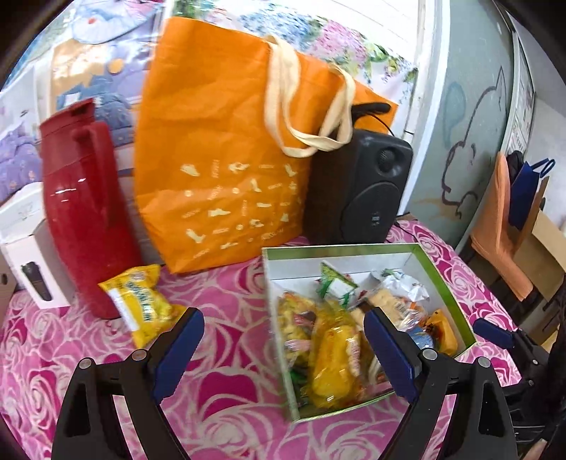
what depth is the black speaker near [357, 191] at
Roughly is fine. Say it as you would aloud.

Twenty-six centimetres.

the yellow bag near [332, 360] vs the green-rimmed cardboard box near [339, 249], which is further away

The green-rimmed cardboard box.

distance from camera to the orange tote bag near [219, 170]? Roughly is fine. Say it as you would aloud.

Twenty-five centimetres.

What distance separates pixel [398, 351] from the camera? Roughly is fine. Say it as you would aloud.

Seven centimetres.

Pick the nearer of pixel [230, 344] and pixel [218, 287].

Pixel [230, 344].

